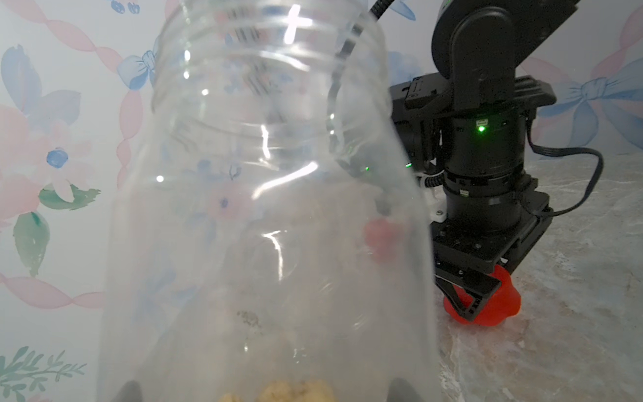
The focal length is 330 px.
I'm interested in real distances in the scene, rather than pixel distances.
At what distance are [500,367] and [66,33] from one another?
712 mm

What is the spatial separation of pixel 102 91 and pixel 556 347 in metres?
0.685

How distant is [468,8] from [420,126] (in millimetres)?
80

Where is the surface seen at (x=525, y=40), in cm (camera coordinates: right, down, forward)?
(11.8, -8.9, 22.1)

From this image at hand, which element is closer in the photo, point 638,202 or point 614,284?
point 614,284

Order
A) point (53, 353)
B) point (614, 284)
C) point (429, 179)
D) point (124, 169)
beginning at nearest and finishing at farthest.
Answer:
1. point (429, 179)
2. point (614, 284)
3. point (53, 353)
4. point (124, 169)

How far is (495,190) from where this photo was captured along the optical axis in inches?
10.95

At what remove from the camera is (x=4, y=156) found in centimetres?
39.8

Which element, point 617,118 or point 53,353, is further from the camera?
point 617,118

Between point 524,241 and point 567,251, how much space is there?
7.12 inches

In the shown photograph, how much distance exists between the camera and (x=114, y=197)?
0.520 m

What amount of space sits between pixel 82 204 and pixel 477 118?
21.59 inches

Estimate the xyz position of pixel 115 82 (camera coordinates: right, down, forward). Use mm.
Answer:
(-363, -195, 528)

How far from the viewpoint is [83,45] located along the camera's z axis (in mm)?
487

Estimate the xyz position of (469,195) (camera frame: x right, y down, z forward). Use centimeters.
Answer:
(11.4, -0.4, 28.5)

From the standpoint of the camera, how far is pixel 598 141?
0.593m

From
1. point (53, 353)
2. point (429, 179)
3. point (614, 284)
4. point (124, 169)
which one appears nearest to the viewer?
point (429, 179)

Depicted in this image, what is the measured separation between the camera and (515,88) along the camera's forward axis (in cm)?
24.9

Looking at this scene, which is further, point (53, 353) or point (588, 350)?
point (53, 353)

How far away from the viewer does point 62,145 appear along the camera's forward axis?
45.8 cm

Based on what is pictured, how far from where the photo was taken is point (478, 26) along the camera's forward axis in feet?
0.712

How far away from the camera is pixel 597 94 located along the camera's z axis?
566mm

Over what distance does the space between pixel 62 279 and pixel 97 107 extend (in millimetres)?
272
